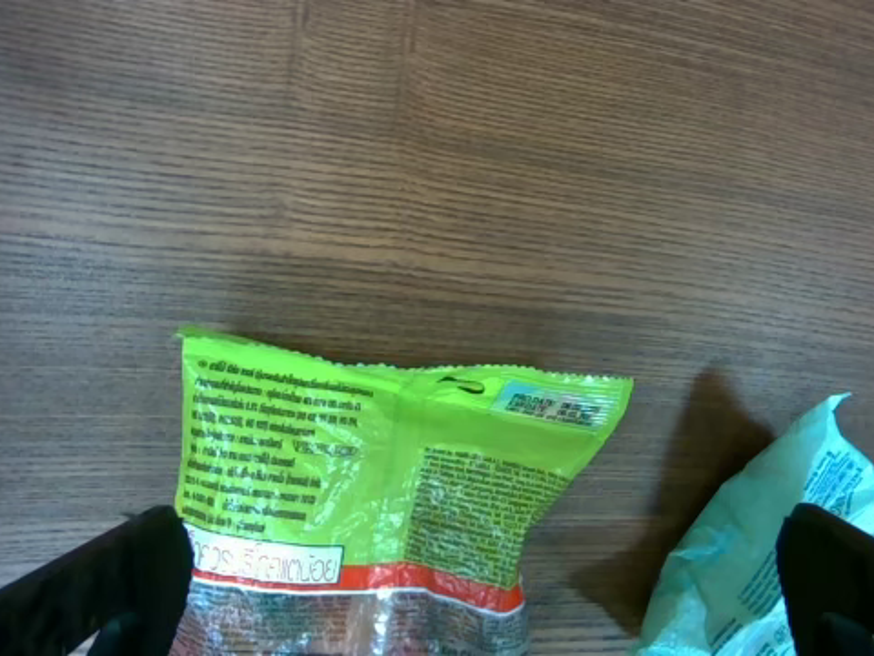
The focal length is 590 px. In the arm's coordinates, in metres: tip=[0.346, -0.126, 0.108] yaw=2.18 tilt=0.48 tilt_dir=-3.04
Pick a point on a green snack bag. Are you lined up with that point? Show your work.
Green snack bag: at (374, 474)
Spot straight below the gripper: (412, 426)
Gap right in the picture ≈ -0.011 m
Gap up in the picture ≈ -0.014 m
Picture right, in the arm's axes = (cos(yaw), sin(yaw)) = (cos(2.18), sin(2.18)) = (-0.572, 0.820)
Picture up, in the arm's axes = (-sin(yaw), cos(yaw)) = (-0.820, -0.572)
Move = gap right · picture right + gap up · picture up = -0.011 · (-0.572, 0.820) + (-0.014) · (-0.820, -0.572) = (0.018, -0.001) m
New position = tip + move = (0.346, -0.126) + (0.018, -0.001) = (0.364, -0.127) m
Distance to move = √(0.018² + (-0.001)²) = 0.018 m
Lined up (within 0.02 m)? 0.018 < 0.02, so yes
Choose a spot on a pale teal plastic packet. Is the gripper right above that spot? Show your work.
Pale teal plastic packet: at (718, 604)
Spot straight below the gripper: (412, 426)
Gap right in the picture ≈ 0.112 m
Gap up in the picture ≈ -0.070 m
Picture right, in the arm's axes = (cos(yaw), sin(yaw)) = (cos(2.18), sin(2.18)) = (-0.572, 0.820)
Picture up, in the arm's axes = (-sin(yaw), cos(yaw)) = (-0.820, -0.572)
Move = gap right · picture right + gap up · picture up = 0.112 · (-0.572, 0.820) + (-0.070) · (-0.820, -0.572) = (-0.007, 0.132) m
New position = tip + move = (0.346, -0.126) + (-0.007, 0.132) = (0.339, 0.006) m
Distance to move = √((-0.007)² + 0.132²) = 0.132 m
Lined up (within 0.02 m)? 0.132 ≥ 0.02, so no
